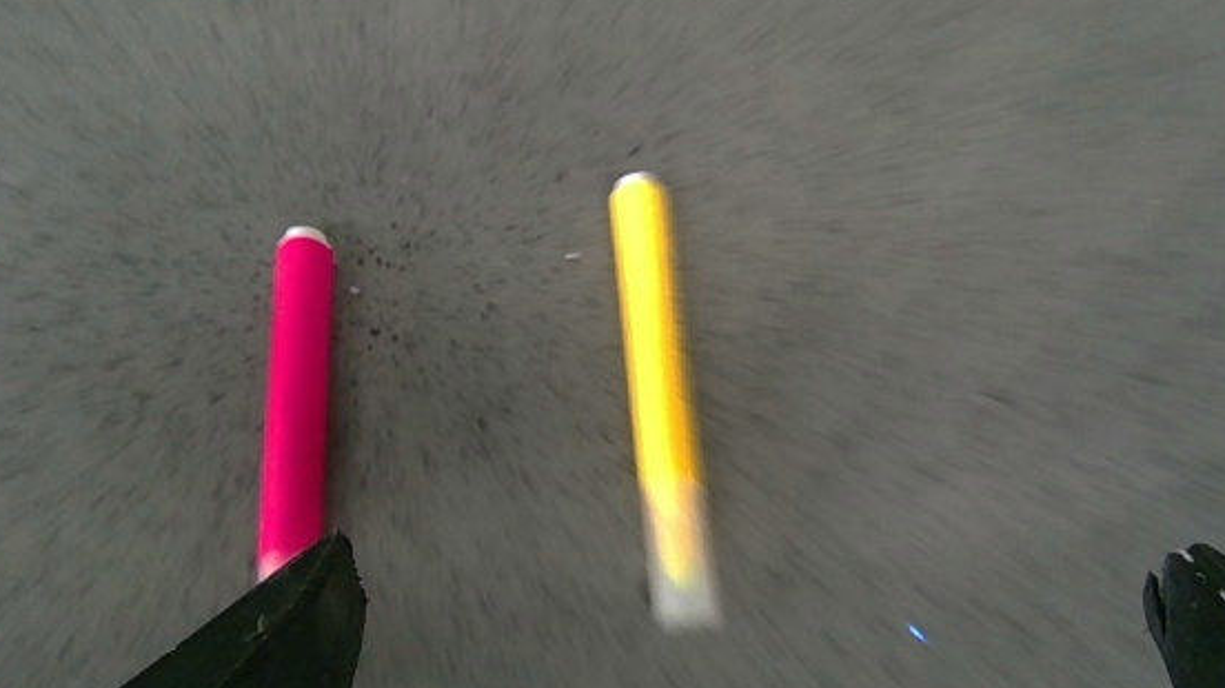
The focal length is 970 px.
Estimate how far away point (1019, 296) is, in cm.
29.9
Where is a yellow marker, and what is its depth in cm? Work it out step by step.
Pixel: (662, 362)
Endpoints: (635, 175), (689, 629)
Size in the image = √((689 − 635)² + (629 − 175)²) = 457 px
True size ≈ 13.6 cm
Distance from the camera = focal length × true size / size in the image = 970 × 13.6 / 457 = 28.9 cm
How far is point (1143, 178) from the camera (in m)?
0.32
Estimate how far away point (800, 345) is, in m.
0.29
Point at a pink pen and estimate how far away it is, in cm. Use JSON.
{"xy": [300, 396], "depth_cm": 26.7}
